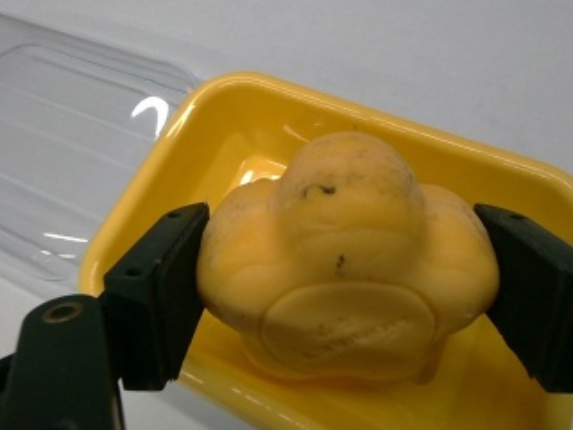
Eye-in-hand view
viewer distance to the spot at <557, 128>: 14.4 centimeters
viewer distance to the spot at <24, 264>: 15.7 centimeters
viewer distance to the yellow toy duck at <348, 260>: 6.5 centimeters
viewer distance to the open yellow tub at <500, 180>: 10.7 centimeters
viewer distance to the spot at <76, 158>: 17.2 centimeters
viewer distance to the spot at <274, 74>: 17.3 centimeters
